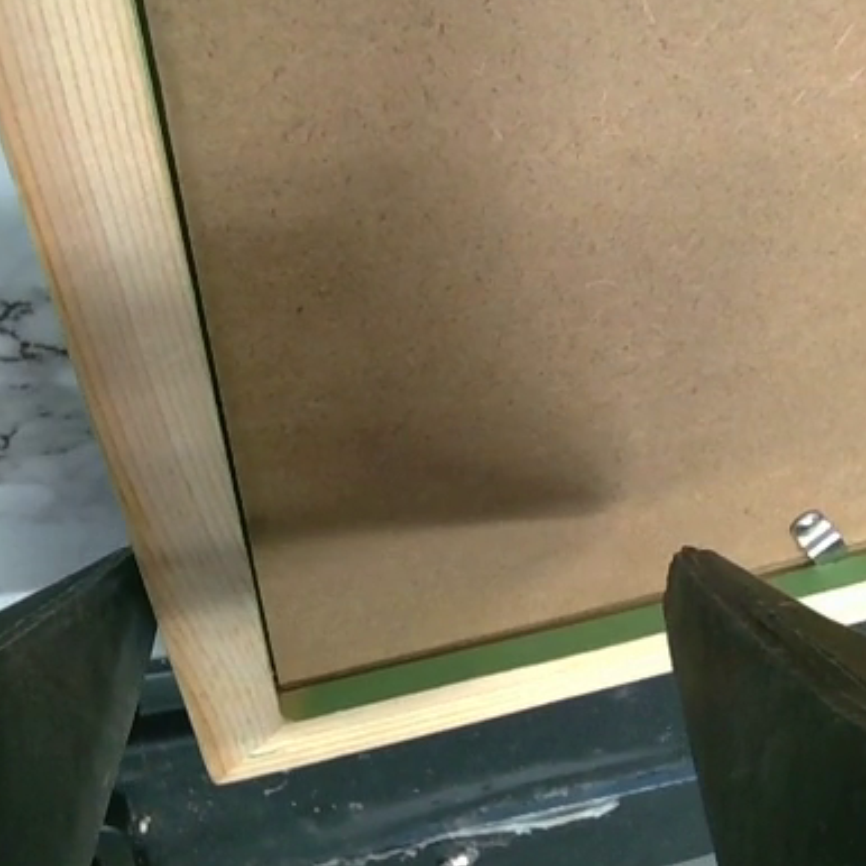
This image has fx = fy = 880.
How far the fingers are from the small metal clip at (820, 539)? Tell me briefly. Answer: Around 10cm, I'd say.
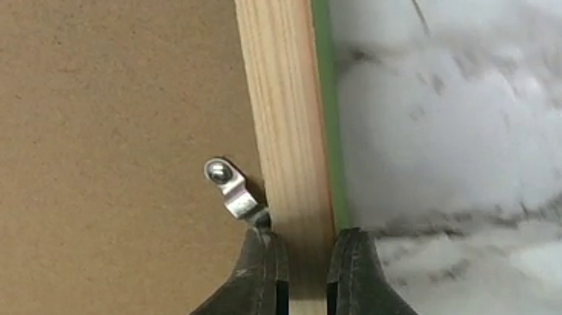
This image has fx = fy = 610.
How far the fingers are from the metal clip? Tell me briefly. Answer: Around 3cm, I'd say.
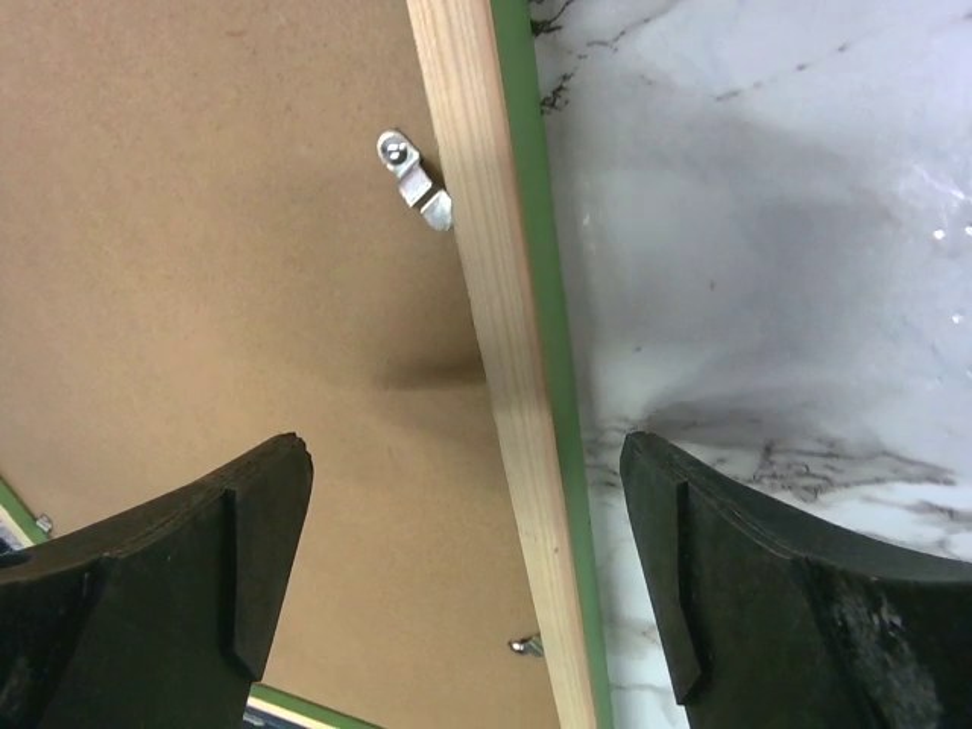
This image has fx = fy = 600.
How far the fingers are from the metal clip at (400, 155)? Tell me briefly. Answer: Around 7cm, I'd say.
